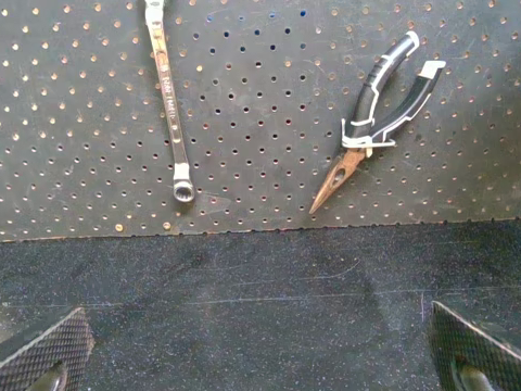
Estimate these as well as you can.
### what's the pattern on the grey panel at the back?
rows of small round holes

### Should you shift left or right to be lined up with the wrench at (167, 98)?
left

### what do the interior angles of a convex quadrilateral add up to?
They add up to 360 degrees.

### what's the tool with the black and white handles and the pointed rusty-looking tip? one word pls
Pliers

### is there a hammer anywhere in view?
No, there's no hammer in view.

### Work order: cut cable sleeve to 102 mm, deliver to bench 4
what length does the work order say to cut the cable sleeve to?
The work order says to cut the cable sleeve to 102 mm.

